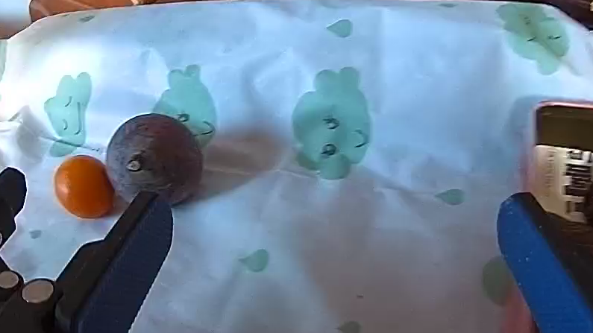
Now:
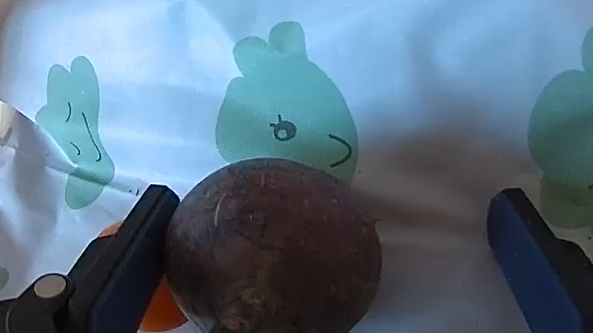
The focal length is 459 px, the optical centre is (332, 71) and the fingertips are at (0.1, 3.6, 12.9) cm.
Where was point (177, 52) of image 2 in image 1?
[140, 75]
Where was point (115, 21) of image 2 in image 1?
[111, 56]
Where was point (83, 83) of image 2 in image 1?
[82, 86]
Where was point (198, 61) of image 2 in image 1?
[150, 80]
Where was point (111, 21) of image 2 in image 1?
[108, 56]
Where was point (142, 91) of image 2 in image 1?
[117, 92]
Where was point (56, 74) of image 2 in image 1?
[65, 80]
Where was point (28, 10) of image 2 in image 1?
[54, 43]
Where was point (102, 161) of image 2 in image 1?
[79, 133]
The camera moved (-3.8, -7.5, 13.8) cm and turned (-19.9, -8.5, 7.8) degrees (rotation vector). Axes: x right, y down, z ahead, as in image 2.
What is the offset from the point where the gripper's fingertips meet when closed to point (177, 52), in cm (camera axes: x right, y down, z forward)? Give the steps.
Same point in image 1: (140, 75)
Lens distortion: large, but it has little effect on this depth
Corrected for the turn = (140, 75) rotated by (19.9, 8.5, -7.8) degrees = (200, -64)
Shift in y = -64 - 52 = -116 px
Pixels from centre = -64 - 71 = -135 px
Depth = (focal length * move down - pixels from centre * move ahead) / shift = (459 * (-7.5) - (-135) * 13.8) / (-116) = (-3442.5 - (-1863)) / (-116) = -1579.5 / (-116) = 13.6 cm
Right of the camera ≈ -4.8 cm
Down from the camera ≈ -0.6 cm
Offset = (right, down, depth) - fingertips = (-4.8, -0.6, 13.6) - (0.1, 3.6, 12.9) = (-4.9, -4.2, 0.7) cm
If I closed now, would that point be between the fingertips? no
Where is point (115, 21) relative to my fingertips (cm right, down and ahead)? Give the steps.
Same point in image 1: (111, 56)
Lens distortion: too large to triangulate
Estimated depth ≈ 14.9 cm
Right of the camera ≈ -7.7 cm
Down from the camera ≈ -1.8 cm
Offset = (right, down, depth) - fingertips = (-7.7, -1.8, 14.9) - (0.1, 3.6, 12.9) = (-7.8, -5.4, 2.0) cm
If I closed now, would that point be between the fingertips? no
